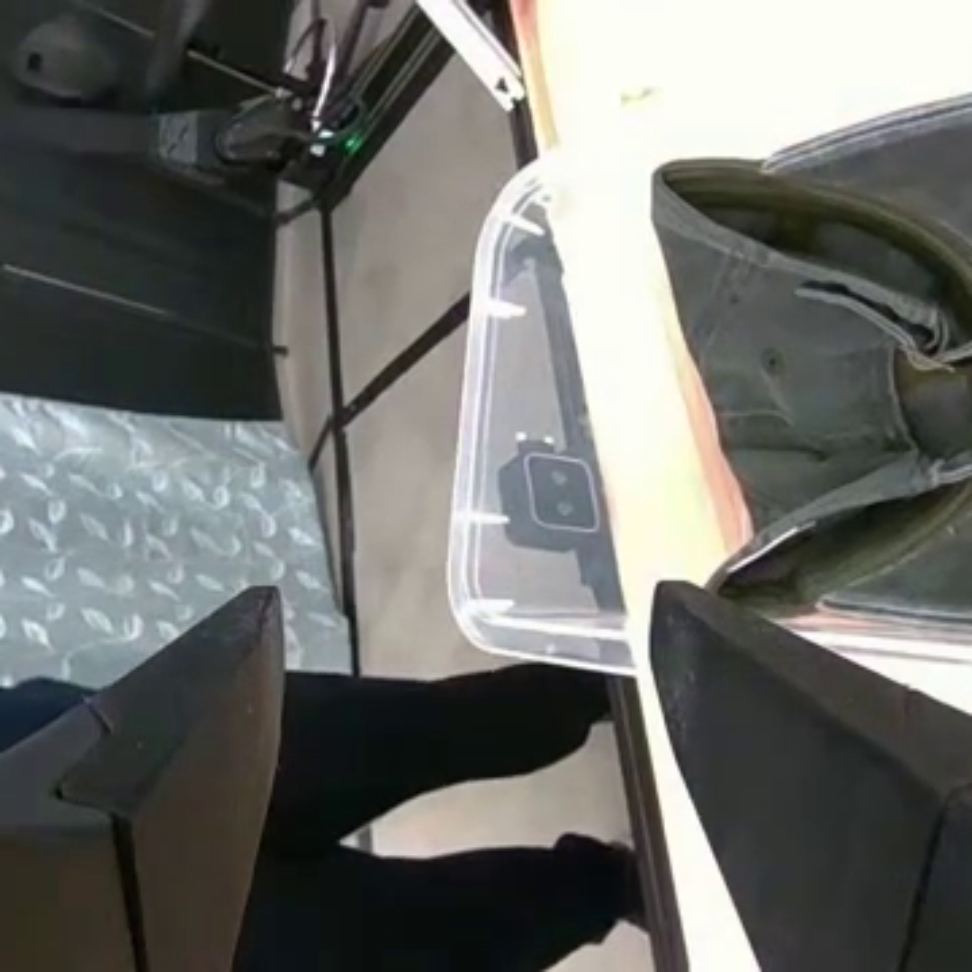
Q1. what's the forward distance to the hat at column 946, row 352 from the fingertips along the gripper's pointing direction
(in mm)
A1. Ignoring sideways offset, the hat at column 946, row 352 is ahead of the fingertips along the gripper's axis by 181 mm.

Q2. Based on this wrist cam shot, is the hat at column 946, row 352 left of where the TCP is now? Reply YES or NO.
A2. NO

